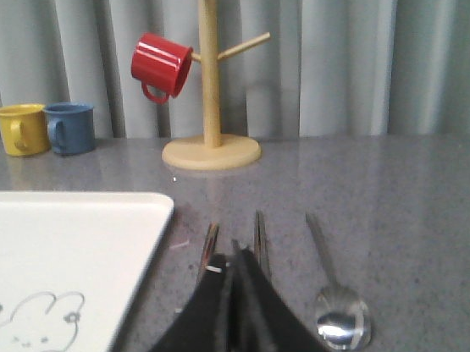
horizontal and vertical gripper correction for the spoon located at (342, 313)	right: 7.6 cm; down: 12.1 cm
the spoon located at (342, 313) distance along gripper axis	13.7 cm
